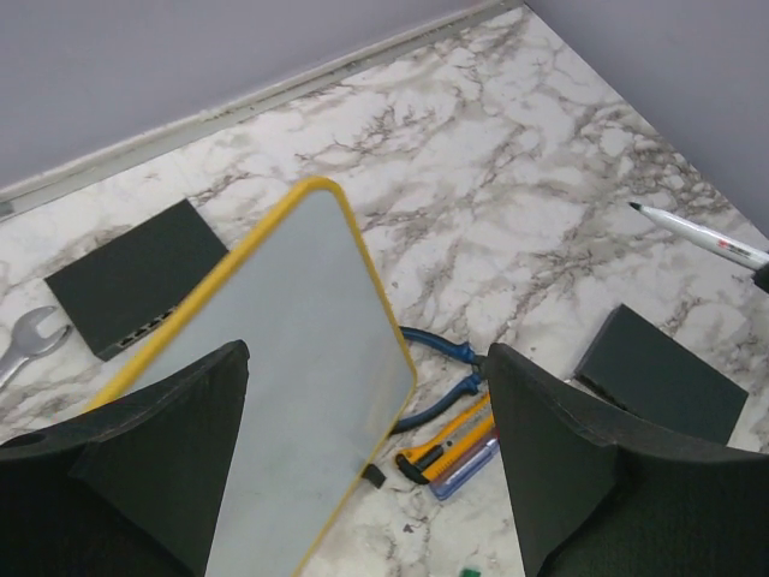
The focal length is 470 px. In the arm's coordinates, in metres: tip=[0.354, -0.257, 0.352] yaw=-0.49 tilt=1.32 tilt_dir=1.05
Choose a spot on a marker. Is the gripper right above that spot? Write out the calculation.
Marker: pixel (729, 249)
Spot straight below the gripper: (342, 454)
Gap right in the image ≈ 0.180 m
Gap up in the image ≈ 0.072 m
Image right, in the arm's axes = (cos(yaw), sin(yaw)) = (cos(-0.49), sin(-0.49)) = (0.882, -0.471)
Image up, in the arm's axes = (-sin(yaw), cos(yaw)) = (0.471, 0.882)
Move = gap right · image right + gap up · image up = 0.180 · (0.882, -0.471) + 0.072 · (0.471, 0.882) = (0.193, -0.021) m
Target = tip + move = (0.354, -0.257) + (0.193, -0.021) = (0.547, -0.278) m
Distance to move = √(0.193² + (-0.021)²) = 0.194 m
Lined up (within 0.02 m)? 0.194 ≥ 0.02, so no
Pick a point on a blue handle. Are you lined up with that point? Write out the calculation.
Blue handle: pixel (469, 385)
Spot straight below the gripper: (342, 454)
Gap right in the image ≈ 0.124 m
Gap up in the image ≈ 0.074 m
Image right, in the arm's axes = (cos(yaw), sin(yaw)) = (cos(-0.49), sin(-0.49)) = (0.882, -0.471)
Image up, in the arm's axes = (-sin(yaw), cos(yaw)) = (0.471, 0.882)
Move = gap right · image right + gap up · image up = 0.124 · (0.882, -0.471) + 0.074 · (0.471, 0.882) = (0.144, 0.007) m
Target = tip + move = (0.354, -0.257) + (0.144, 0.007) = (0.498, -0.250) m
Distance to move = √(0.144² + 0.007²) = 0.144 m
Lined up (within 0.02 m)? 0.144 ≥ 0.02, so no
